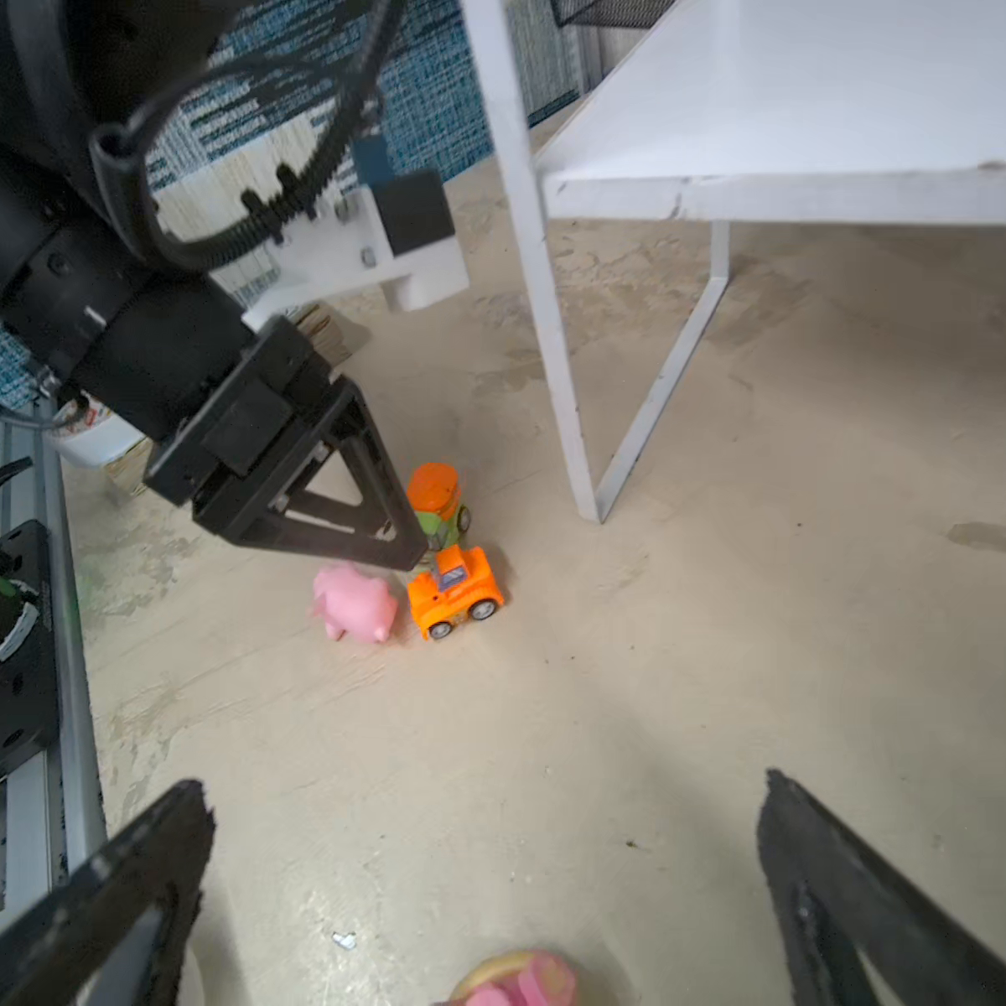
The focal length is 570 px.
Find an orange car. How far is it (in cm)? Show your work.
Position in the image: (453, 592)
Edges: (411, 607), (491, 571)
Apparent size = √((491 - 411)² + (607 - 571)²) = 88 px
Real size ≈ 4.1 cm
Depth = focal length × real size / apparent size = 570 × 4.1 / 88 = 26.6 cm
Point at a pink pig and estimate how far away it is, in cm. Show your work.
Position in the image: (357, 605)
Edges: (316, 599), (397, 605)
Apparent size = √((397 - 316)² + (605 - 599)²) = 81 px
Real size ≈ 4.0 cm
Depth = focal length × real size / apparent size = 570 × 4.0 / 81 = 28.1 cm
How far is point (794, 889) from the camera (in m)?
0.09
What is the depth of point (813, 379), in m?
0.31
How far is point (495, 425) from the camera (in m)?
0.36
